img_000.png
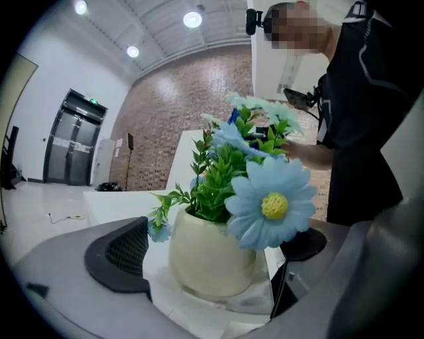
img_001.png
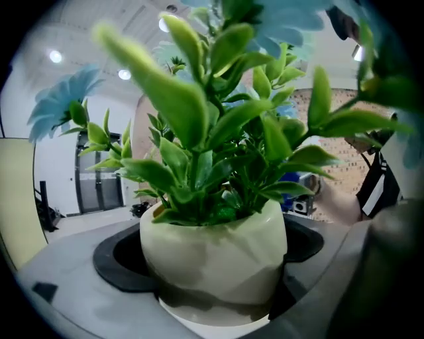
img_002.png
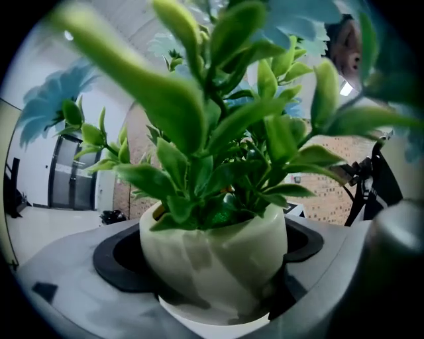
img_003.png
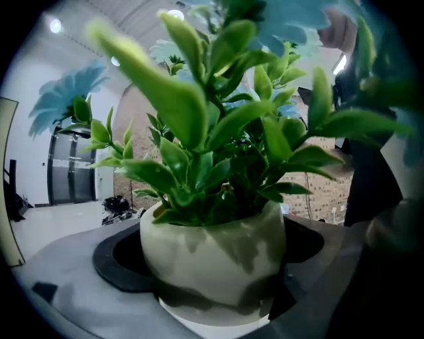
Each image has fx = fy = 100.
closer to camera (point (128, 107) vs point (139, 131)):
point (139, 131)
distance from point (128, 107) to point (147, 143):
7.7 ft
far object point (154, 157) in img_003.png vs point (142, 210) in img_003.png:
point (154, 157) in img_003.png
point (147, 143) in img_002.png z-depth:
7.9 ft
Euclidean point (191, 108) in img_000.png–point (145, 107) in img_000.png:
5.9 ft
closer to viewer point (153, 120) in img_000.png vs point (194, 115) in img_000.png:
point (194, 115) in img_000.png
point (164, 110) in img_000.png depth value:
7.2 ft
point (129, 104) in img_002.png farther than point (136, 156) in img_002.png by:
4.0 ft
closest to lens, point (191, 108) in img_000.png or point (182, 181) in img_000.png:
point (182, 181) in img_000.png
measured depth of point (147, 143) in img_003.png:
7.2 ft
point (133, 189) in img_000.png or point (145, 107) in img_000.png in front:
point (133, 189) in img_000.png
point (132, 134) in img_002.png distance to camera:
9.4 ft
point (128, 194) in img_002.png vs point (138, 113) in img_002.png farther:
point (138, 113) in img_002.png
